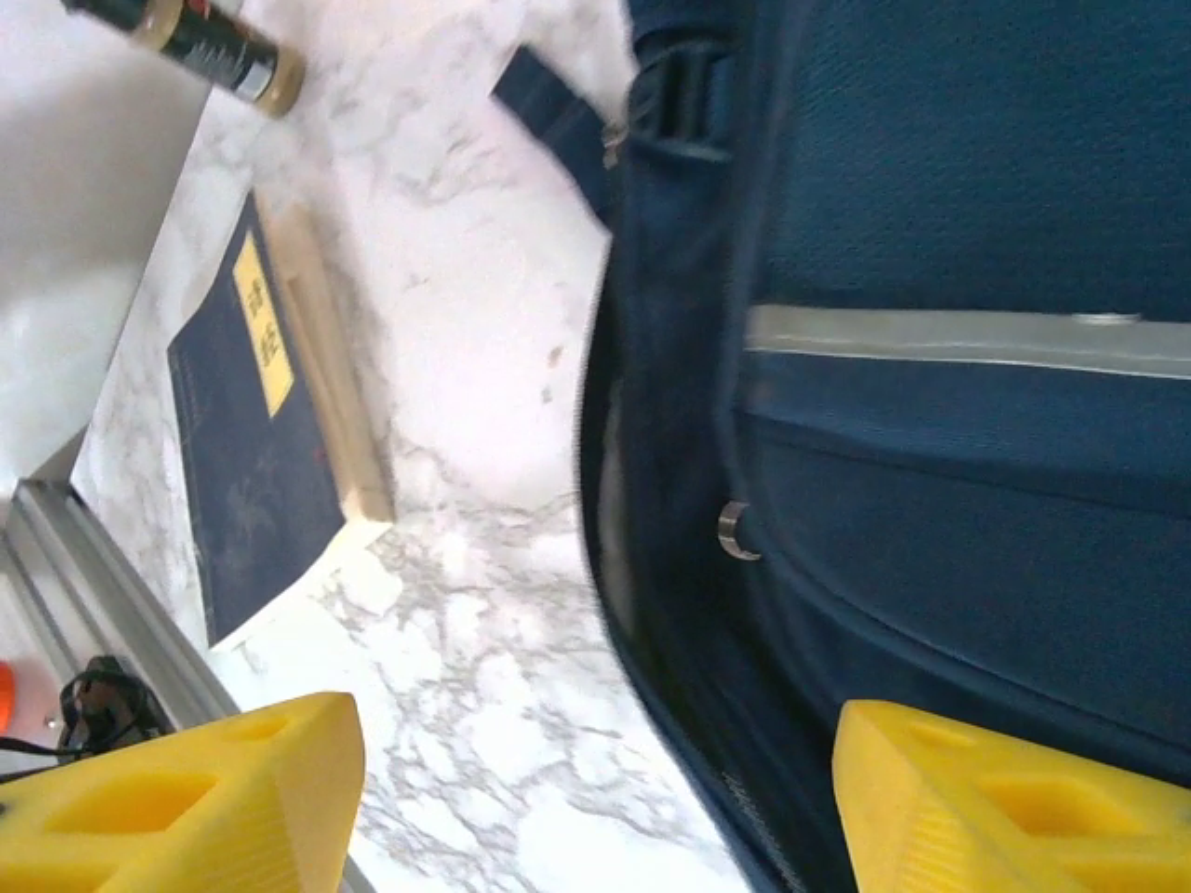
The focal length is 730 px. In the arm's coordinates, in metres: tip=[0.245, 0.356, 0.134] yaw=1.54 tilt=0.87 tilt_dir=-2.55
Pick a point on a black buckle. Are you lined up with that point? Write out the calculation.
Black buckle: at (672, 88)
Spot straight below the gripper: (793, 698)
Gap right in the image ≈ -0.026 m
Gap up in the image ≈ 0.158 m
Image right, in the arm's axes = (cos(yaw), sin(yaw)) = (cos(1.54), sin(1.54)) = (0.031, 1.000)
Image up, in the arm's axes = (-sin(yaw), cos(yaw)) = (-1.000, 0.031)
Move = gap right · image right + gap up · image up = -0.026 · (0.031, 1.000) + 0.158 · (-1.000, 0.031) = (-0.159, -0.021) m
Goal = tip + move = (0.245, 0.356) + (-0.159, -0.021) = (0.086, 0.335) m
Length of the move = √((-0.159)² + (-0.021)²) = 0.160 m
Lined up (within 0.02 m)? 0.160 ≥ 0.02, so no
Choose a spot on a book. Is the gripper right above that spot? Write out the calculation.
Book: at (287, 493)
Spot straight below the gripper: (793, 698)
Gap right in the image ≈ -0.236 m
Gap up in the image ≈ 0.072 m
Image right, in the arm's axes = (cos(yaw), sin(yaw)) = (cos(1.54), sin(1.54)) = (0.031, 1.000)
Image up, in the arm's axes = (-sin(yaw), cos(yaw)) = (-1.000, 0.031)
Move = gap right · image right + gap up · image up = -0.236 · (0.031, 1.000) + 0.072 · (-1.000, 0.031) = (-0.079, -0.234) m
Goal = tip + move = (0.245, 0.356) + (-0.079, -0.234) = (0.166, 0.122) m
Length of the move = √((-0.079)² + (-0.234)²) = 0.247 m
Lined up (within 0.02 m)? 0.247 ≥ 0.02, so no
